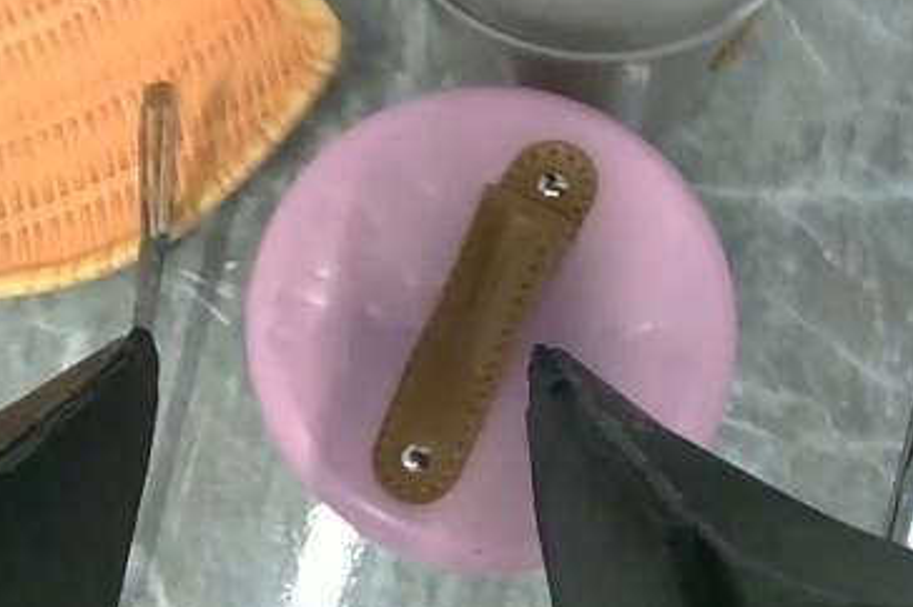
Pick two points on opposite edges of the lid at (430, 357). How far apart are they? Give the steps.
Actual size ≈ 10.3 cm
Edges: (289, 462), (677, 176)
Size in the image = √((677 − 289)² + (462 − 176)²) = 482 px
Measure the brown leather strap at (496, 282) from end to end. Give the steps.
Actual size ≈ 8.2 cm
Edges: (393, 496), (564, 144)
Size in the image = √((564 − 393)² + (496 − 144)²) = 391 px
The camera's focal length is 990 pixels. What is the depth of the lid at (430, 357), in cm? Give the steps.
Depth = focal length × actual size ÷ size in the image = 990 × 10.3 ÷ 482 = 21.2 cm
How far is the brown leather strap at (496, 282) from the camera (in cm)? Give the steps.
Depth = focal length × actual size ÷ size in the image = 990 × 8.2 ÷ 391 = 20.8 cm
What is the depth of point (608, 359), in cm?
20.1
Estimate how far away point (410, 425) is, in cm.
20.6
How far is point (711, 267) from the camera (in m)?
0.202
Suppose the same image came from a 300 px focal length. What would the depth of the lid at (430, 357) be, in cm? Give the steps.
Depth = focal length × actual size ÷ size in the image = 300 × 10.3 ÷ 482 = 6.4 cm
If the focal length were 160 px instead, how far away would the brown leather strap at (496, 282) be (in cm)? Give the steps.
Depth = focal length × actual size ÷ size in the image = 160 × 8.2 ÷ 391 = 3.4 cm
